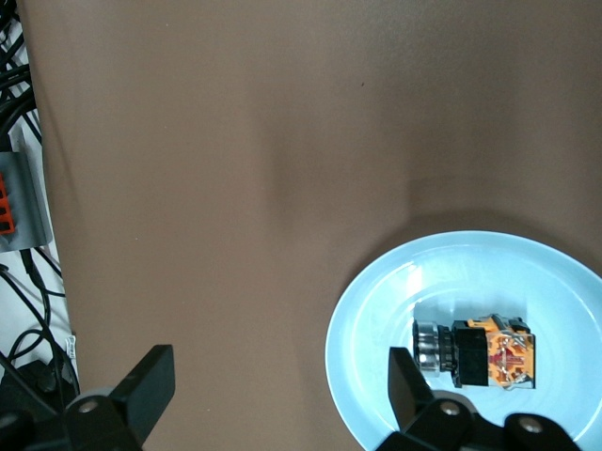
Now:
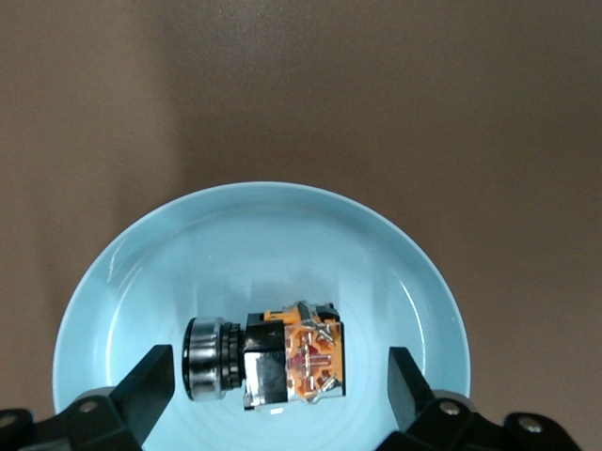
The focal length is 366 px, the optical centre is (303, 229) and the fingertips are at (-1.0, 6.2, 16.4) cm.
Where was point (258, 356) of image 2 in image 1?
[465, 351]
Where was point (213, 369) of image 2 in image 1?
[435, 357]
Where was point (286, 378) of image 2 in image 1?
[487, 369]
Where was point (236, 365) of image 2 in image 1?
[450, 356]
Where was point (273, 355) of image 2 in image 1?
[477, 352]
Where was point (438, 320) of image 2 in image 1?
out of view
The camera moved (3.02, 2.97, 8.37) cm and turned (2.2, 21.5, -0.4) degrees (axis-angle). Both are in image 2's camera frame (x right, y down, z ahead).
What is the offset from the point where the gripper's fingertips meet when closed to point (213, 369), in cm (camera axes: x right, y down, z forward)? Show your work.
Match in image 1: (435, 357)
Lens distortion: small
Without the rotation = (435, 357) rotated by (-2.2, -21.5, 0.4) degrees = (292, 365)
Shift in x = 292 - 213 = 79 px
Pixels from centre = 292 - 303 = -11 px
Depth = (focal length * move right - pixels from centre * move ahead) / shift = (366 * 3.02 - (-11) * 8.37) / 79 = (1105.32 - (-92.07)) / 79 = 1197.39 / 79 = 15.2 cm
Right of the camera = (x - centre x) * depth / focal length = (213 - 303) * 15.2 / 366 = -3.7 cm
Down from the camera = (y - centre y) * depth / focal length = (369 - 229) * 15.2 / 366 = 5.8 cm
From the fingertips = (right, down, depth) - fingertips = (-3.7, 5.8, 15.2) - (-1.0, 6.2, 16.4) = (-2.7, -0.4, -1.2) cm
If I closed now, would that point be between the fingertips? maybe
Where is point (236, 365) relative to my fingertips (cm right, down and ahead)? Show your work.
Match in image 1: (450, 356)
Lens distortion: small
Without the rotation = (450, 356) rotated by (-2.2, -21.5, 0.4) degrees = (305, 363)
Shift in x = 305 - 236 = 69 px
Pixels from centre = 305 - 303 = 2 px
Depth = (focal length * move right - pixels from centre * move ahead) / shift = (366 * 3.02 - 2 * 8.37) / 69 = (1105.32 - 16.74) / 69 = 1088.58 / 69 = 15.8 cm
Right of the camera = (x - centre x) * depth / focal length = (236 - 303) * 15.8 / 366 = -2.9 cm
Down from the camera = (y - centre y) * depth / focal length = (365 - 229) * 15.8 / 366 = 5.9 cm
From the fingertips = (right, down, depth) - fingertips = (-2.9, 5.9, 15.8) - (-1.0, 6.2, 16.4) = (-1.9, -0.3, -0.6) cm
If I closed now, would that point be between the fingertips? yes
